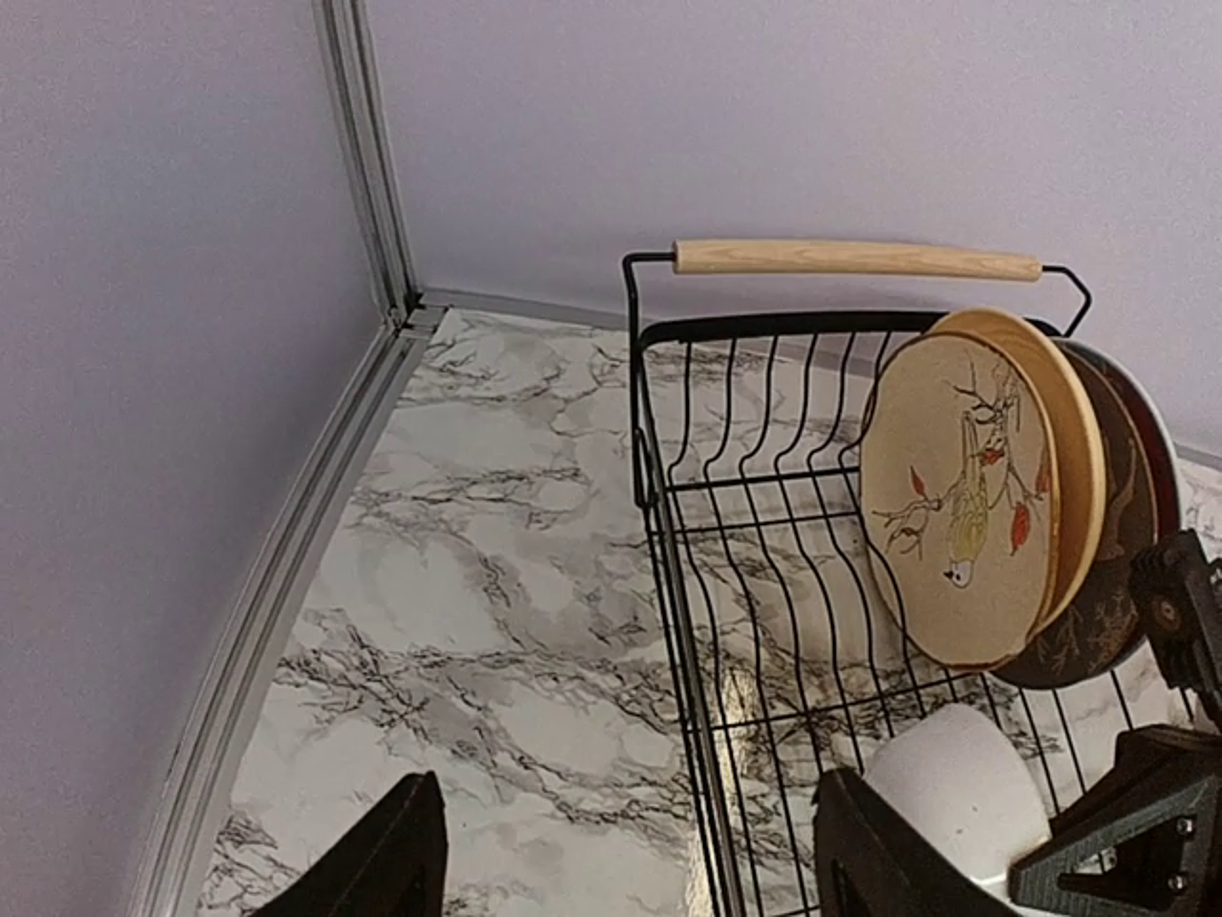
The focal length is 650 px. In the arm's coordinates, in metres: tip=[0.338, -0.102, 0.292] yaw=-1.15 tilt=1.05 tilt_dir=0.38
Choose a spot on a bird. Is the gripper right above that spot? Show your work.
Bird: at (969, 501)
Going straight down, the gripper lands at: (595, 858)
Gap right in the image ≈ 0.210 m
Gap up in the image ≈ 0.171 m
Image right, in the arm's axes = (cos(yaw), sin(yaw)) = (cos(-1.15), sin(-1.15)) = (0.408, -0.913)
Image up, in the arm's axes = (-sin(yaw), cos(yaw)) = (0.913, 0.408)
Move = gap right × image right + gap up × image up = 0.210 × (0.408, -0.913) + 0.171 × (0.913, 0.408) = (0.242, -0.122) m
New position = tip + move = (0.338, -0.102) + (0.242, -0.122) = (0.580, -0.224) m
Length of the move = √(0.242² + (-0.122)²) = 0.271 m
Lined up (within 0.02 m)? 0.271 ≥ 0.02, so no
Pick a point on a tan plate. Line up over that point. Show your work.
Tan plate: at (957, 447)
Going straight down, the gripper lands at: (595, 858)
Gap right in the image ≈ 0.206 m
Gap up in the image ≈ 0.200 m
Image right, in the arm's axes = (cos(yaw), sin(yaw)) = (cos(-1.15), sin(-1.15)) = (0.408, -0.913)
Image up, in the arm's axes = (-sin(yaw), cos(yaw)) = (0.913, 0.408)
Move = gap right × image right + gap up × image up = 0.206 × (0.408, -0.913) + 0.200 × (0.913, 0.408) = (0.267, -0.106) m
New position = tip + move = (0.338, -0.102) + (0.267, -0.106) = (0.605, -0.208) m
Length of the move = √(0.267² + (-0.106)²) = 0.287 m
Already lined up (within 0.02 m)? 0.287 ≥ 0.02, so no
